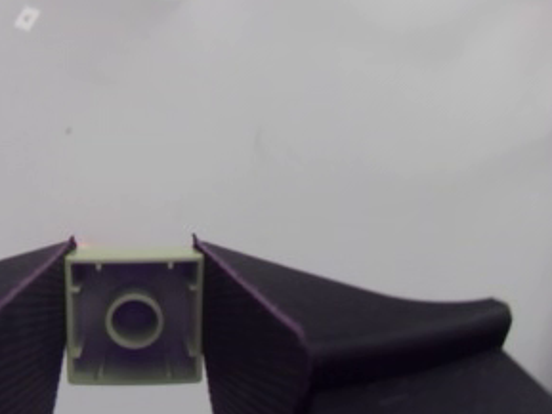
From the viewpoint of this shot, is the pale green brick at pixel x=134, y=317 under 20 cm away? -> Yes
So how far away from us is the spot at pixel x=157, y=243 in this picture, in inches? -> About 10 in
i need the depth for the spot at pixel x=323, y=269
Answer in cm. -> About 26 cm
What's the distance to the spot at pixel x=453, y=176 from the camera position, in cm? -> About 29 cm
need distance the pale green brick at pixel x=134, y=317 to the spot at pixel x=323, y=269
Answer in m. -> About 0.18 m
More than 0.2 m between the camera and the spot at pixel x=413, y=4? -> Yes
